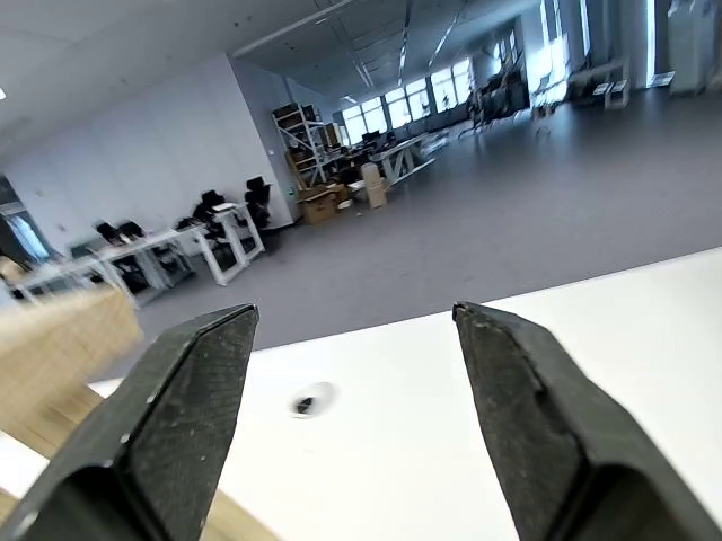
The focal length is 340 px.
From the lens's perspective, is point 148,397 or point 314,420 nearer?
point 148,397

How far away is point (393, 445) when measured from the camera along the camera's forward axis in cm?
31.2

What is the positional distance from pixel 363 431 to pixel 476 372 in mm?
274

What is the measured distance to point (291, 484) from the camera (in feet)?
1.009

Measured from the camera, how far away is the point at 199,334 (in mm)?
71

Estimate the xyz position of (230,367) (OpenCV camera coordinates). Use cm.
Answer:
(-3.0, 1.8, 8.3)

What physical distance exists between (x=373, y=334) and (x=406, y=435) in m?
0.182

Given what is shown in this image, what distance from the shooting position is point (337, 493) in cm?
28.6

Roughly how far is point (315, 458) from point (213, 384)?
0.287 metres

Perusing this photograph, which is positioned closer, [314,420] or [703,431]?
[703,431]

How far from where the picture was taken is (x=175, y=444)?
0.060 metres

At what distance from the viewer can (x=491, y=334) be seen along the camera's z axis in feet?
0.260

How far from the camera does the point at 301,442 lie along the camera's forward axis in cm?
34.8

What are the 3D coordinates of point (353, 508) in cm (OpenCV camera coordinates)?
(-0.2, 17.0, 27.0)

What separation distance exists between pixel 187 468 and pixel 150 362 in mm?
21

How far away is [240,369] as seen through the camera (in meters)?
0.091

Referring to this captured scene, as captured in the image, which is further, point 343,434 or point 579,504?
point 343,434
